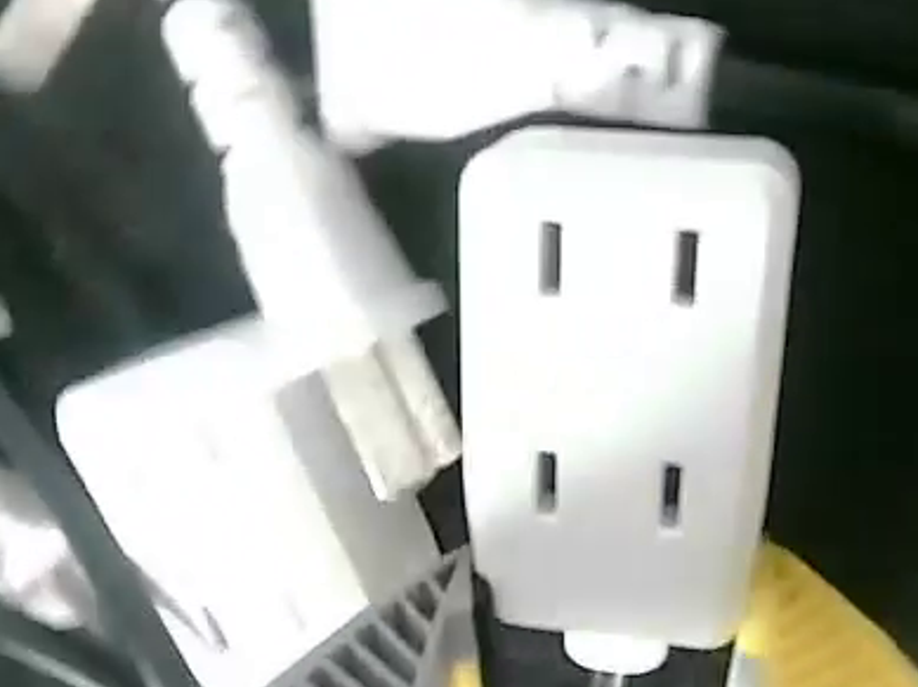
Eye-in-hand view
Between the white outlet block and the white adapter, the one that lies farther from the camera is the white adapter.
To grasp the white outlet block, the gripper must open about 32 mm.
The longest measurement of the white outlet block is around 59 mm.
